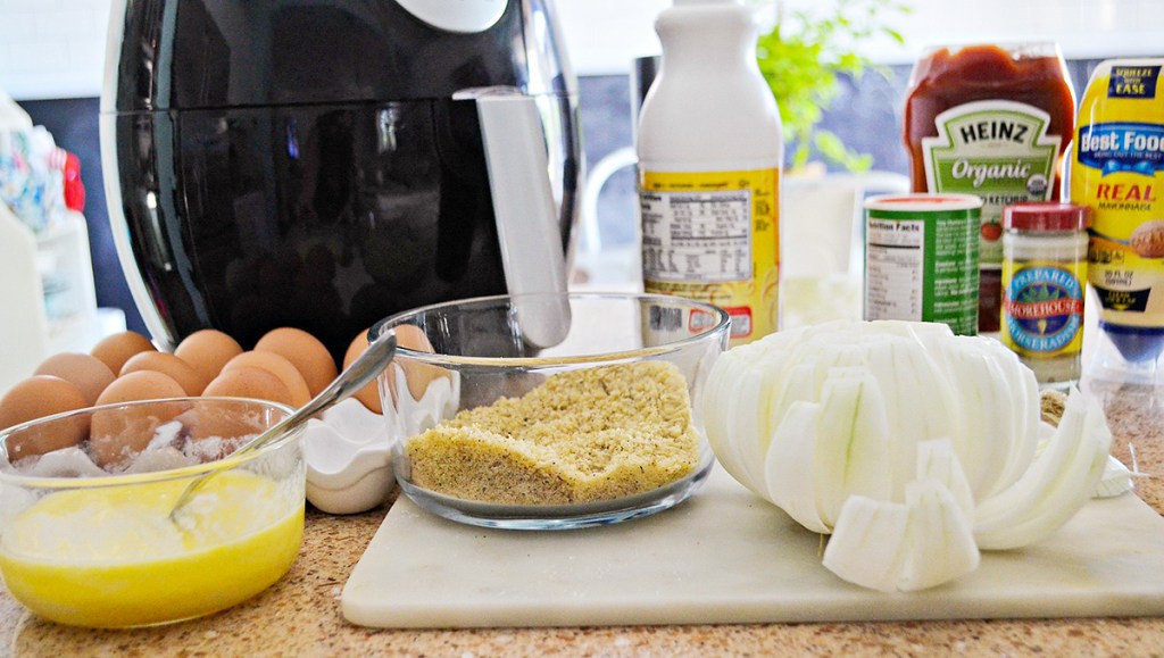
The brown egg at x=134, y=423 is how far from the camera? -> Approximately 67.1cm
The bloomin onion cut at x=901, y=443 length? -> Approximately 14.9cm
